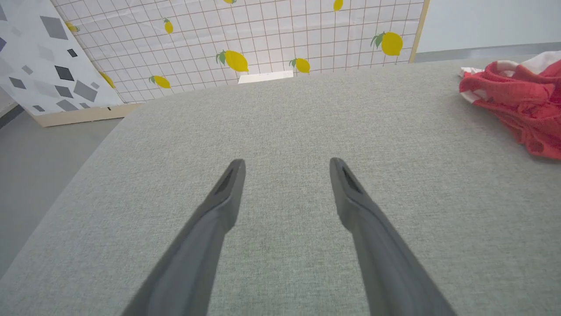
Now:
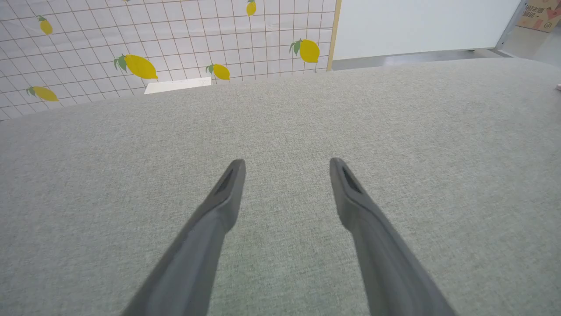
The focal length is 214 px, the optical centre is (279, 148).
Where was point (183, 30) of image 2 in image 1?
[274, 27]
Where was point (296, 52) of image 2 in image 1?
[378, 44]
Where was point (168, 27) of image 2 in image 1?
[262, 25]
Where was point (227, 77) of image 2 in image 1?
[307, 70]
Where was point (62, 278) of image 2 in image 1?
[245, 193]
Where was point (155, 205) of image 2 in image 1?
[299, 156]
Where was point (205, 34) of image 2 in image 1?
[293, 30]
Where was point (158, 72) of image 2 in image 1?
[250, 65]
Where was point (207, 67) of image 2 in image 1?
[290, 61]
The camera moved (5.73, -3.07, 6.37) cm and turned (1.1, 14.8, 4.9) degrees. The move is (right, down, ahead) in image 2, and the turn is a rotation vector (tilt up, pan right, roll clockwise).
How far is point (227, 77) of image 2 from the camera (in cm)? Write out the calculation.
In image 1: (307, 70)
Lens distortion: small
Without the rotation = (307, 70) rotated by (-1.1, -14.8, -4.9) degrees = (245, 75)
Disparity in x = 245 - 227 = 18 px
Pixels from centre = 245 - 279 = -34 px
Depth = (focal length * move right - pixels from centre * move ahead) / disparity = (214 * 5.73 - (-34) * 6.37) / 18 = (1226.22 - (-216.58)) / 18 = 1442.8 / 18 = 80.2 cm
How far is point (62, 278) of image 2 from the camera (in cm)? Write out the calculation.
In image 1: (245, 193)
Lens distortion: too large to triangulate
Depth by eye ≈ 12.5 cm
